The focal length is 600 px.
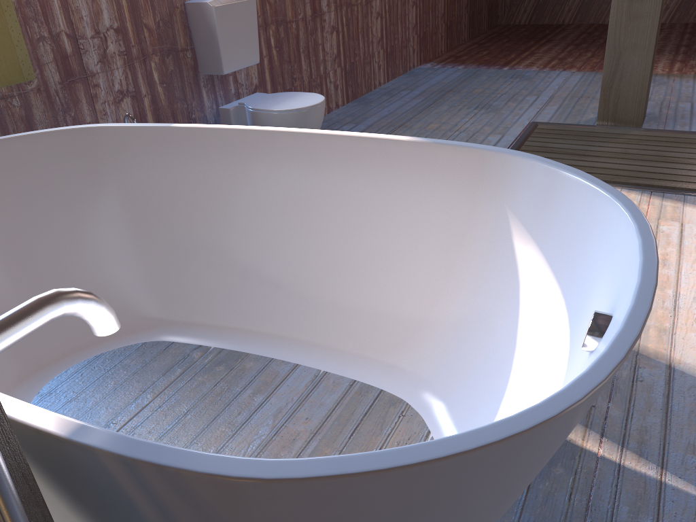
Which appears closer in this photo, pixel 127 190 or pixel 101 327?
pixel 101 327

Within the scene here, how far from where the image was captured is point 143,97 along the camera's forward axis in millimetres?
2899

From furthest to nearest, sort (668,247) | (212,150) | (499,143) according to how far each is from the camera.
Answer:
(499,143), (668,247), (212,150)

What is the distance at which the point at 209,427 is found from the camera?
5.33 feet

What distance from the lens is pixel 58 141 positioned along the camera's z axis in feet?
6.41

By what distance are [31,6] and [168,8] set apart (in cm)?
74

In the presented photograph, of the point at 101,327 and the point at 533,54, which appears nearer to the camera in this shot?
the point at 101,327

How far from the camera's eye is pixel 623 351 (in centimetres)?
76

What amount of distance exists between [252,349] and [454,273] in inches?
28.0

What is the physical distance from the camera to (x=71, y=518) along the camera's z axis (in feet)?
3.15

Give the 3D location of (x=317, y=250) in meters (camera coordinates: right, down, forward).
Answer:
(-0.09, -0.03, 1.81)

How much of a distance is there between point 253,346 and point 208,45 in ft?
6.07

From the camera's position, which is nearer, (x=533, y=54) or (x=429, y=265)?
(x=429, y=265)

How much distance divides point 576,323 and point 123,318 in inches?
58.4

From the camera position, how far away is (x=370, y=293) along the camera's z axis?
1758mm

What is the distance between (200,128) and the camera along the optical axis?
6.09ft

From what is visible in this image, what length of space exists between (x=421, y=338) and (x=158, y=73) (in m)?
2.04

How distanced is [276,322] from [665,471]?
3.71ft

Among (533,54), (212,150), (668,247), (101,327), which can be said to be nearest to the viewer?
(101,327)

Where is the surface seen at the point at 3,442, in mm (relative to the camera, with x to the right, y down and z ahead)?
(-324, 171, 568)

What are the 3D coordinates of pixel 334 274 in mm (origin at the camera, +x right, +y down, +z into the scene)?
(-42, 42, 1802)

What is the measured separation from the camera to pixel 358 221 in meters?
1.72

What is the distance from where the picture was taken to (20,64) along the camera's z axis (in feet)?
7.36
